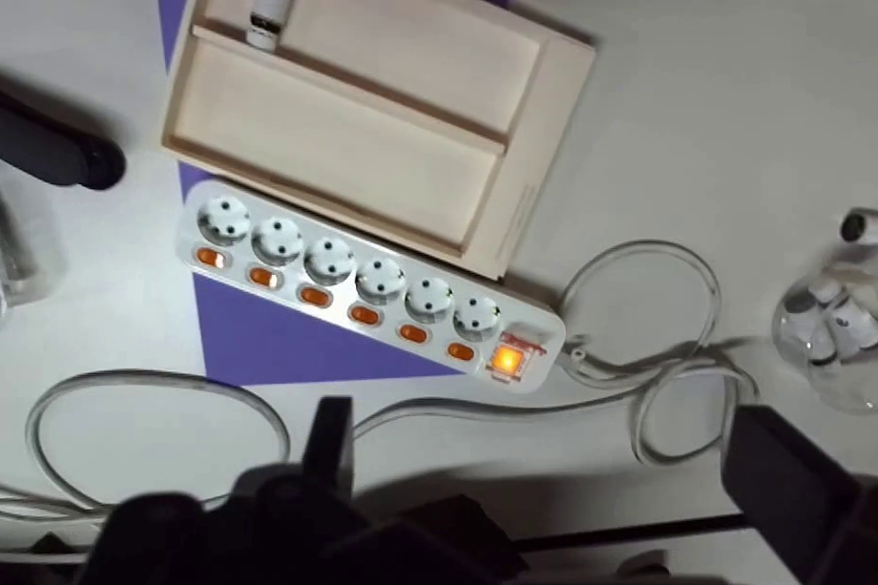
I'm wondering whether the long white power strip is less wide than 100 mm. Yes.
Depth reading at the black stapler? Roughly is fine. 506 mm.
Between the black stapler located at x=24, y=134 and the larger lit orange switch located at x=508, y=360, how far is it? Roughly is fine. 400 mm.
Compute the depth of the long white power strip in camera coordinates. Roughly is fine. 550 mm.
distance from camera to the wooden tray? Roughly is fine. 548 mm.
